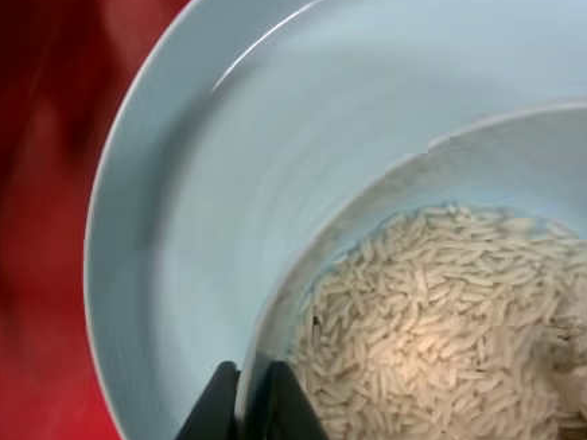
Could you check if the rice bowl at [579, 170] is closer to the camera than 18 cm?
Yes.

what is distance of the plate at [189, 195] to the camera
12.1 cm.

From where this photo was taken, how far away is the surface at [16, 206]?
12.7 cm.

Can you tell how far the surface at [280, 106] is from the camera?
12.1 cm.

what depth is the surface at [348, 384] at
12.0 cm.

